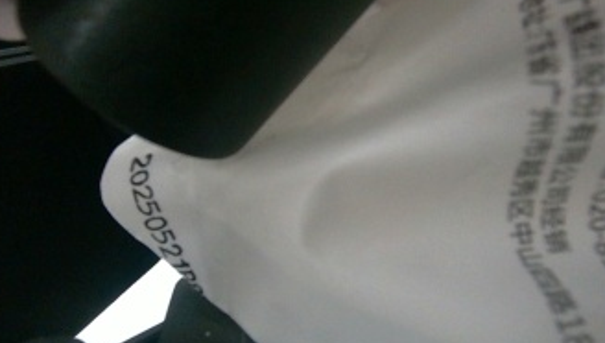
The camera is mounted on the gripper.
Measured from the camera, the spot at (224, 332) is 0.072 meters away.
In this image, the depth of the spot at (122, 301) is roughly 0.428 meters.
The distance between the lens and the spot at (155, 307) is 0.397 meters.
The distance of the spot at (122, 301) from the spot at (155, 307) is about 0.055 meters.
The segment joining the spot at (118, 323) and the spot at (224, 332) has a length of 0.375 meters.
